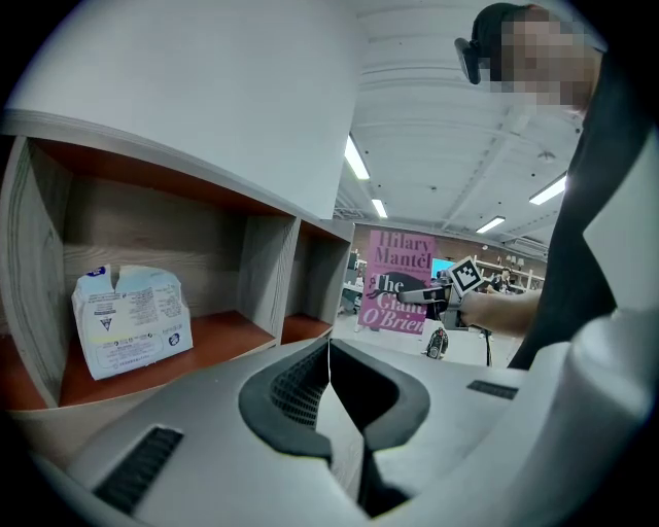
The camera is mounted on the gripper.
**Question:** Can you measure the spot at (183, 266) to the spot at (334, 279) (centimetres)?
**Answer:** 37.9 cm

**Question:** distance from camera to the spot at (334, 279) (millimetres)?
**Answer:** 480 mm

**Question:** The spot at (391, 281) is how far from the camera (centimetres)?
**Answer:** 36.4 cm

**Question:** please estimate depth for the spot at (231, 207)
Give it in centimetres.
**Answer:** 22.2 cm

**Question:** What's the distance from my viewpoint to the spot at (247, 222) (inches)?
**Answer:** 11.2 in

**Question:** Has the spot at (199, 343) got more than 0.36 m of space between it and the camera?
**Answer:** no

